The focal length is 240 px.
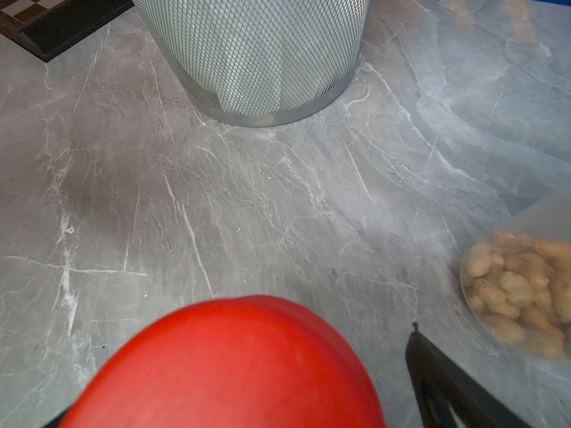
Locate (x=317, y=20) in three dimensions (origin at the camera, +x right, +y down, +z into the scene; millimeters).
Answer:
(25, -139, 182)

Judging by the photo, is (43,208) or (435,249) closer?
(435,249)

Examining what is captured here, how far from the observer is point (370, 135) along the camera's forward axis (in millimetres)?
233

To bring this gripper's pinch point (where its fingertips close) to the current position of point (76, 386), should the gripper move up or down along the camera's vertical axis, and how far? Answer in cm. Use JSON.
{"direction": "down", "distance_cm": 6.0}

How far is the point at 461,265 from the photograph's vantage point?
6.42 inches

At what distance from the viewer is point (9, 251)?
0.701 ft

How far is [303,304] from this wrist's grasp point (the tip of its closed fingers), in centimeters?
7.9

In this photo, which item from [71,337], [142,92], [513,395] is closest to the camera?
[513,395]

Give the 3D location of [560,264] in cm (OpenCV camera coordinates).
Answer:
(16.3, 2.8, 14.2)

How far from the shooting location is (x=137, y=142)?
25.6cm

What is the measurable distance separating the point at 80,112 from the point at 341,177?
314 mm

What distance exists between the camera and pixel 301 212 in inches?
8.05

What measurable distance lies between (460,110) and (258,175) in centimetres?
21.1

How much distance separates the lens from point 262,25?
0.172m

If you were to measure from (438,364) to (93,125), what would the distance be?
1.183ft

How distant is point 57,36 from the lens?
0.336 meters

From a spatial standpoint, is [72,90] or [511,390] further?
[72,90]

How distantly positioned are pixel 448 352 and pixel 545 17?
1.307 feet

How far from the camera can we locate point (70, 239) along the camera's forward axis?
213 mm

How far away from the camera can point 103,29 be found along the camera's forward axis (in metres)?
0.364

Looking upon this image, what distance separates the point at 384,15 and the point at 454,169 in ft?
0.784

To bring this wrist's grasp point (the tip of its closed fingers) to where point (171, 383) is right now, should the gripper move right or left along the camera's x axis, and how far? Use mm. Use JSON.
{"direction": "left", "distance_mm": 23}

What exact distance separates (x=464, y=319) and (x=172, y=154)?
278 mm

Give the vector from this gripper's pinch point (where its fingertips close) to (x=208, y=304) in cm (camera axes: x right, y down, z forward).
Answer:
(-1.9, -2.9, -4.0)

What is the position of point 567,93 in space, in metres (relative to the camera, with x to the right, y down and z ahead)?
(0.281, -0.112, 0.234)

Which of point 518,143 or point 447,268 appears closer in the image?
point 447,268

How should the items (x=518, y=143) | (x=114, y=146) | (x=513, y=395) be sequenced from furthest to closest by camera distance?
1. (x=114, y=146)
2. (x=518, y=143)
3. (x=513, y=395)
